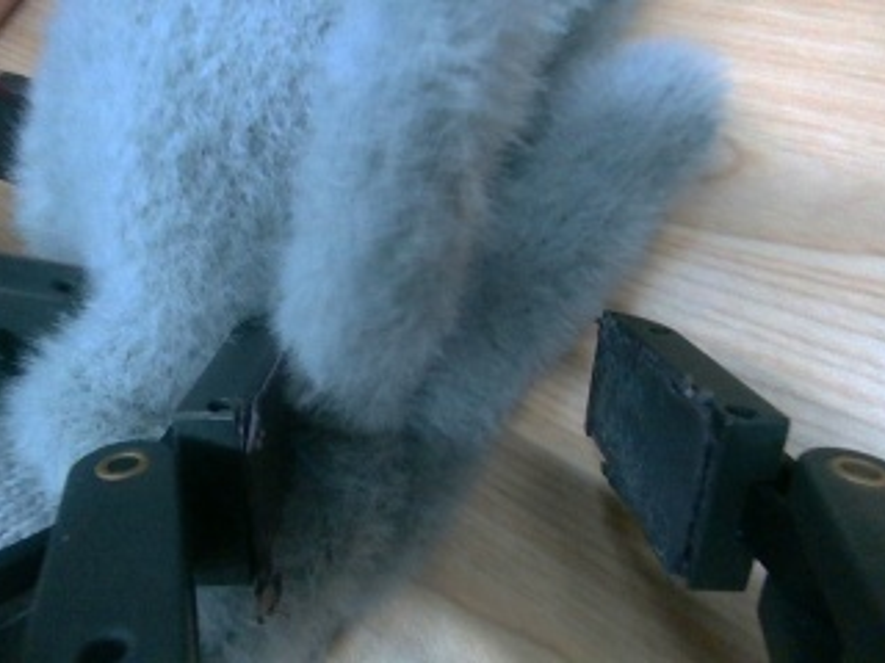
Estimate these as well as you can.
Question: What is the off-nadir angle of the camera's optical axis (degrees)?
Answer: Approx. 24 degrees

